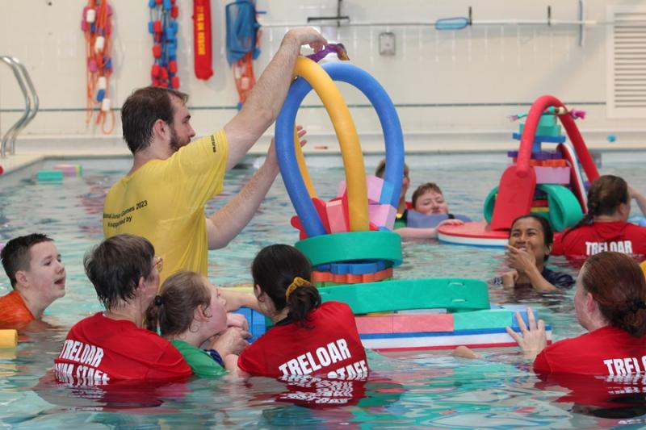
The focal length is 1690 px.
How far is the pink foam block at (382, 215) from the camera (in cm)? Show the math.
Edges: (369, 213), (396, 213)
True size ≈ 13.7 cm
Apparent size = 396 - 369 = 27 px
Depth = focal length × true size / apparent size = 1690 × 13.7 / 27 = 857.5 cm
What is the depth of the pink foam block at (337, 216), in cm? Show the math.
Edges: (336, 199), (339, 232)
True size ≈ 15.9 cm
Apparent size = √((339 - 336)² + (232 - 199)²) = 33 px
Depth = focal length × true size / apparent size = 1690 × 15.9 / 33 = 814.3 cm
